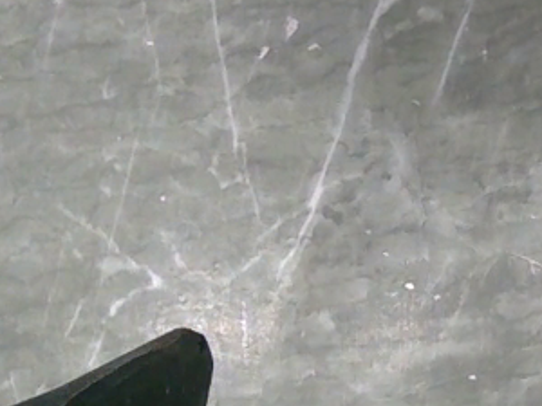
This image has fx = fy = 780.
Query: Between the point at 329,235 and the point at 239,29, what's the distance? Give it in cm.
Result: 7.9
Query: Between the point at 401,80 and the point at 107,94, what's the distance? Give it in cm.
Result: 10.3
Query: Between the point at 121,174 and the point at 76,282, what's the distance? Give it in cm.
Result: 4.5
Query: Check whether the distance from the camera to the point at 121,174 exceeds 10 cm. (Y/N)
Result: Y
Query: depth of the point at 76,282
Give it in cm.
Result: 31.1
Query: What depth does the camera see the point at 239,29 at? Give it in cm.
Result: 28.3
